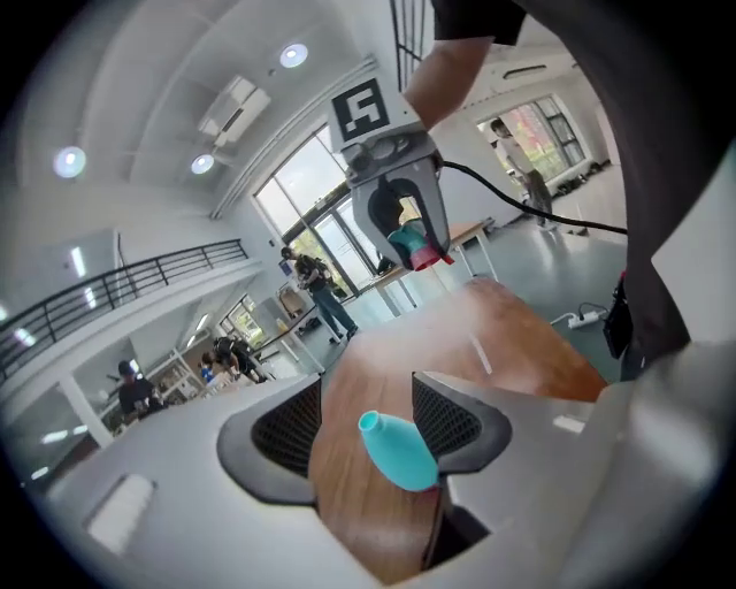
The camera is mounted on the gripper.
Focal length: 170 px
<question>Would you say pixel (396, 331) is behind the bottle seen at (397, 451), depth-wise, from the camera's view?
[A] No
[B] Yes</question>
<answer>[B] Yes</answer>
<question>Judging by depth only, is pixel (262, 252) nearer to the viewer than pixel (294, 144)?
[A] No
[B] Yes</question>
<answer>[A] No</answer>
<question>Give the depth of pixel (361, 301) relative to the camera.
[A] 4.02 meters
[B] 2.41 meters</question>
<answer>[A] 4.02 meters</answer>
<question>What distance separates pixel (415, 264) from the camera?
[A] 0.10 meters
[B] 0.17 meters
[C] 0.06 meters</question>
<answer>[B] 0.17 meters</answer>
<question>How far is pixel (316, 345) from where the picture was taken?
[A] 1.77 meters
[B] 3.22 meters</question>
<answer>[B] 3.22 meters</answer>
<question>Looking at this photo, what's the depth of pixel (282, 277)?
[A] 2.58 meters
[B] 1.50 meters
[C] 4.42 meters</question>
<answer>[C] 4.42 meters</answer>
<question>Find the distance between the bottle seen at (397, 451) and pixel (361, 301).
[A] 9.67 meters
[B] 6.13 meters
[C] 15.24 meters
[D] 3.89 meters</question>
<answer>[D] 3.89 meters</answer>
